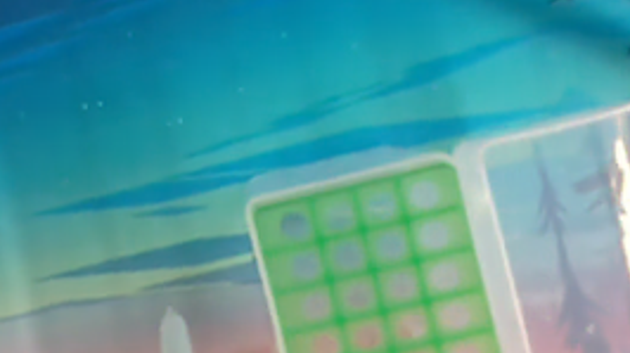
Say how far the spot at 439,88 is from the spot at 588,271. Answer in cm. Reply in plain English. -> It comes to 12.3 centimeters.
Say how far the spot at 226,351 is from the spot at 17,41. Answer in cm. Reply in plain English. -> It comes to 19.8 centimeters.
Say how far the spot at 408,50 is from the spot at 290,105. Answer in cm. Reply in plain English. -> It comes to 6.8 centimeters.
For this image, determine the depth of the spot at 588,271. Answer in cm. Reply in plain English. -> About 58.6 centimeters.
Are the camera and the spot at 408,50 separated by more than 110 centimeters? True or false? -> False
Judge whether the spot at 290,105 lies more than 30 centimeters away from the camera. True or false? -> True
